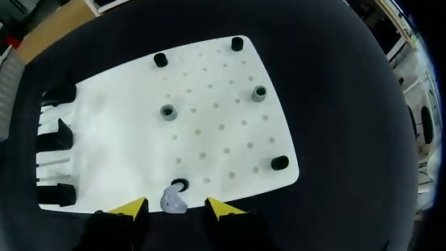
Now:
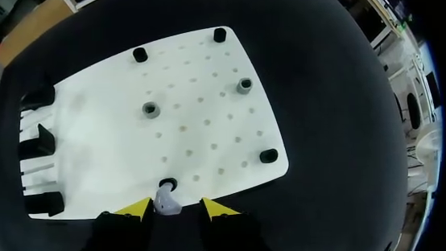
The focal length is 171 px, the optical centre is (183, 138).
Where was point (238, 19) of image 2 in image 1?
[256, 29]
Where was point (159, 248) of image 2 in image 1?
[165, 248]
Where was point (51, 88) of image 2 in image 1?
[72, 87]
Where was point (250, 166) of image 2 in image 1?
[261, 171]
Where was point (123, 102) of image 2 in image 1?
[142, 104]
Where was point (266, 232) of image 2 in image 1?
[273, 240]
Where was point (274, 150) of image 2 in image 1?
[285, 158]
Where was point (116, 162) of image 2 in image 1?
[131, 160]
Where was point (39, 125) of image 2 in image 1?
[59, 119]
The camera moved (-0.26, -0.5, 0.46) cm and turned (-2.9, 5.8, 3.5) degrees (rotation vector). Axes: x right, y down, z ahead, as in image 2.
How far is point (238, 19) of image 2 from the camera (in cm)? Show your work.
In image 1: (256, 29)
Lens distortion: too large to triangulate
Depth ≈ 15.7 cm
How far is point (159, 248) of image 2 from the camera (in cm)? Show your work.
In image 1: (165, 248)
Lens distortion: too large to triangulate
Depth ≈ 12.4 cm
